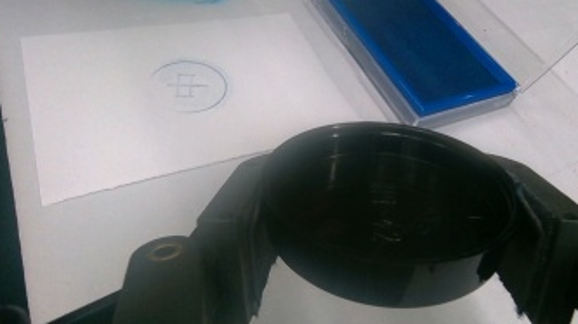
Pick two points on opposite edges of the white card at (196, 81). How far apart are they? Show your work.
Real size: about 14.7 cm
Opposite edges: (31, 122), (313, 53)
Size in the image = sqrt((313 - 31)^2 + (122 - 53)^2) = 290 px
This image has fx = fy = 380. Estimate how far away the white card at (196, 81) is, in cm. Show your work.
Depth = focal length * real size / size in the image = 380 * 14.7 / 290 = 19.3 cm
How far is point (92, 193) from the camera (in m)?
0.15
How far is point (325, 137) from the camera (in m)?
0.12
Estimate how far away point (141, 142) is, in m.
0.17
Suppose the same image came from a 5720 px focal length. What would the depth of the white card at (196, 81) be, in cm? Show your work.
Depth = focal length * real size / size in the image = 5720 * 14.7 / 290 = 289.9 cm
